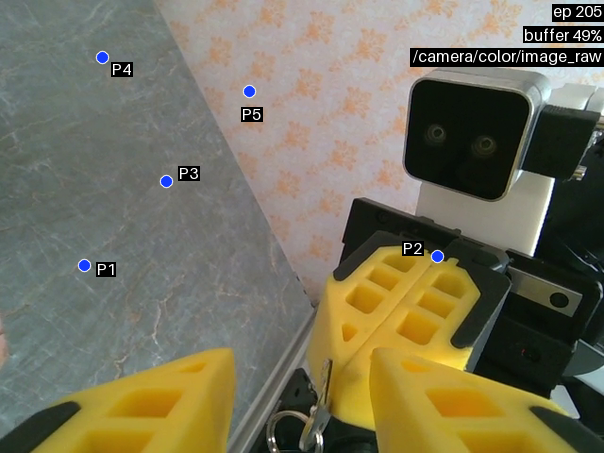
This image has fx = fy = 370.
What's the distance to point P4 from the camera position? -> 18.2 inches
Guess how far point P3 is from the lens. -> 18.7 inches
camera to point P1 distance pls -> 13.1 inches
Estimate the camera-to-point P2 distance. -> 5.5 inches
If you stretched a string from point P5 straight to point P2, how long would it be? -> 25.5 inches
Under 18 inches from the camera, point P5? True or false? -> false
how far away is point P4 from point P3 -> 6.9 inches
